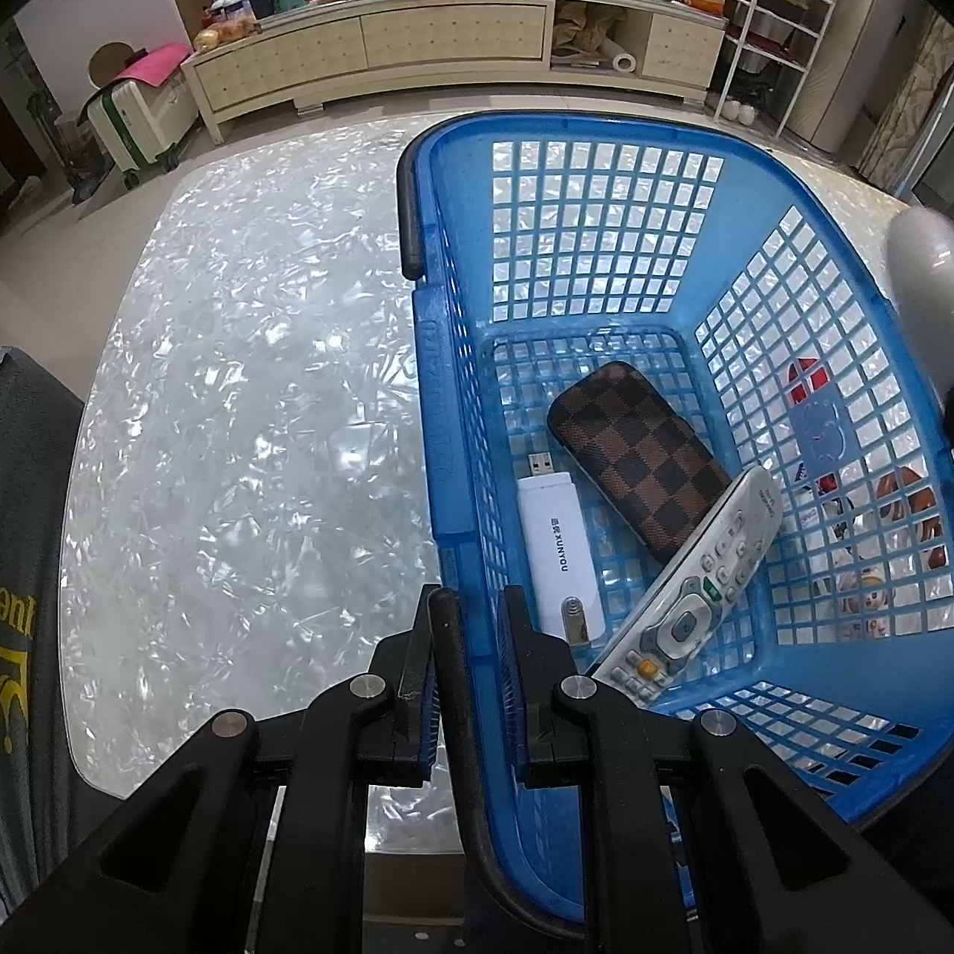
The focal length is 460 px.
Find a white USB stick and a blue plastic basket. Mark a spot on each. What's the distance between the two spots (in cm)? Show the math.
White USB stick: pixel (554, 554), depth ≈ 20.2 cm
Blue plastic basket: pixel (858, 347), depth ≈ 13.2 cm
Offset in the image plane ≈ 15.1 cm
Depth offset = 20.2 - 13.2 = 7.0 cm
Distance = √(offset in the image plane² + depth offset²) = √(15.1² + 7.0²) = 16.6 cm
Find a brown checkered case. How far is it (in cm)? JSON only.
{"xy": [643, 454], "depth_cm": 21.0}
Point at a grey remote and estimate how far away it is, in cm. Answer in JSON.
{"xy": [703, 577], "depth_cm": 17.8}
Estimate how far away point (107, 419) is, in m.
0.248
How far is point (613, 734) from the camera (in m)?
0.063
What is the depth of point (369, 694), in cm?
7.4
